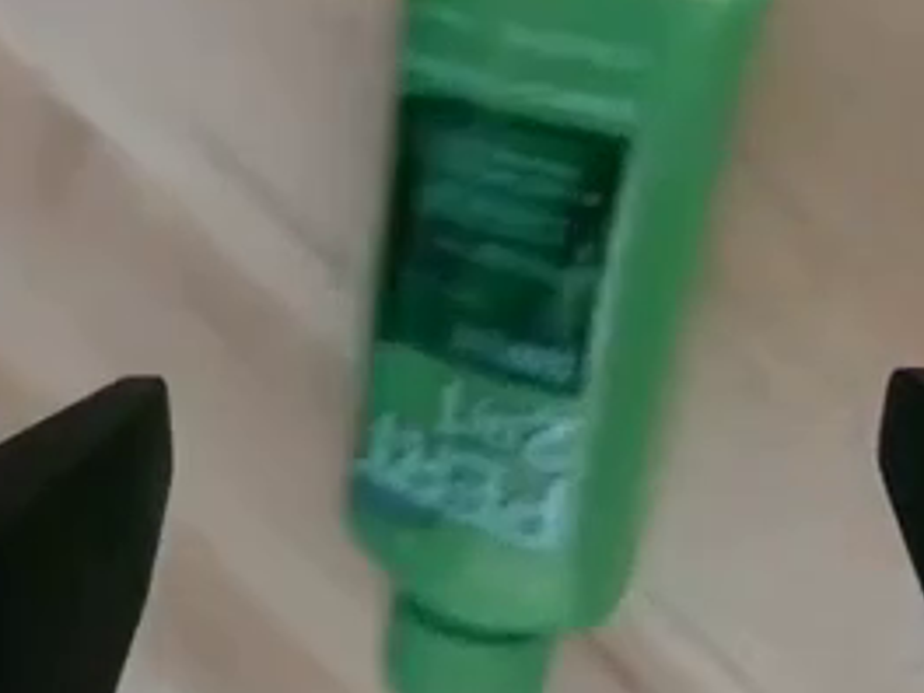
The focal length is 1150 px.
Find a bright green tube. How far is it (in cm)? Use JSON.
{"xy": [537, 302], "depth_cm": 11.7}
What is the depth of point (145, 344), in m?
0.175
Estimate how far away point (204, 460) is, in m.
0.177
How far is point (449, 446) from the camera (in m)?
0.126
